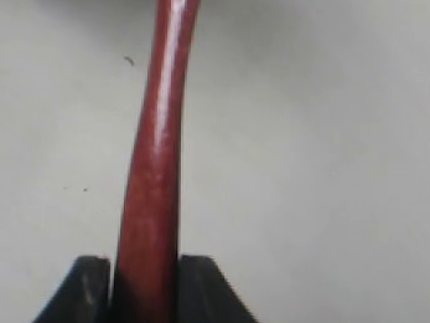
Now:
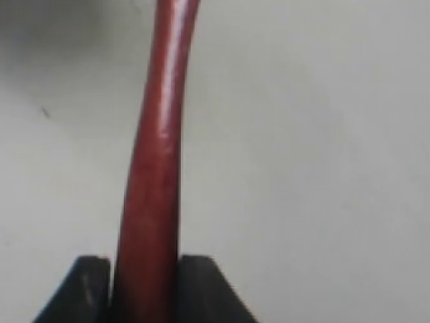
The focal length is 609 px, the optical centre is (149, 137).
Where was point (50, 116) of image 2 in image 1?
[135, 67]
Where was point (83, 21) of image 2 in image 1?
out of view
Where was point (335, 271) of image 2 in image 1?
out of view
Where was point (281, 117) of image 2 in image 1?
[396, 71]
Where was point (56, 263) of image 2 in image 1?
hidden
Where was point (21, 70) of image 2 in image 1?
[105, 17]
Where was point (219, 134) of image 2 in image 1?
[322, 90]
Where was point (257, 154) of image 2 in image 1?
[365, 113]
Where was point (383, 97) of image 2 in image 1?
out of view
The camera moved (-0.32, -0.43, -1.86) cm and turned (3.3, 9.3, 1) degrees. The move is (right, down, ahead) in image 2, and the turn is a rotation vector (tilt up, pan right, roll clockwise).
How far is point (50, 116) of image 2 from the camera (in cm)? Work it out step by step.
Match in image 1: (135, 67)
Lens distortion: small
Corrected for the turn = (135, 67) rotated by (-3.3, -9.3, -1) degrees = (34, 103)
Disparity in x = 34 − 50 = -16 px
Pixels from centre = 34 − 149 = -115 px
Depth = (focal length × move right − pixels from centre × move ahead) ÷ disparity = (609 × (-0.32) − (-115) × (-1.86)) ÷ (-16) = (-194.88 − 213.9) ÷ (-16) = -408.78 ÷ (-16) = 25.5 cm
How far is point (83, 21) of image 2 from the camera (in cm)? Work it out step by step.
Match in image 1: out of view, so can't triangulate
Depth ≈ 24.9 cm
